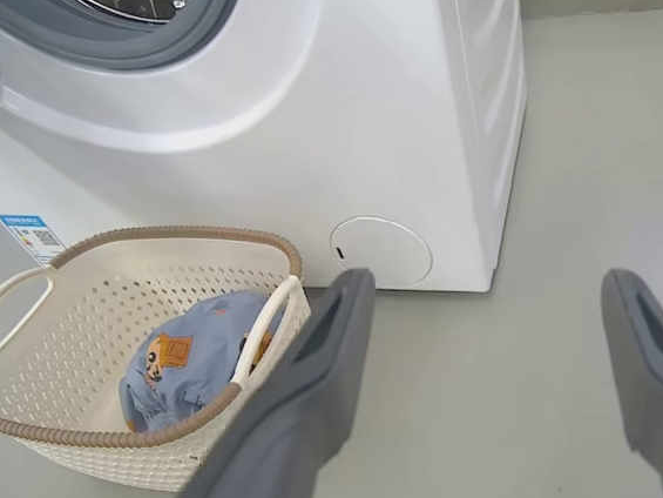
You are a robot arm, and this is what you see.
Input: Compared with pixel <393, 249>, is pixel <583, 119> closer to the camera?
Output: No
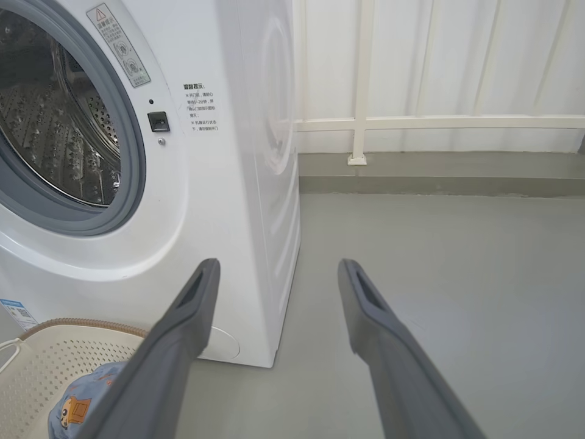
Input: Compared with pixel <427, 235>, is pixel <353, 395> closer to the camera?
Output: Yes
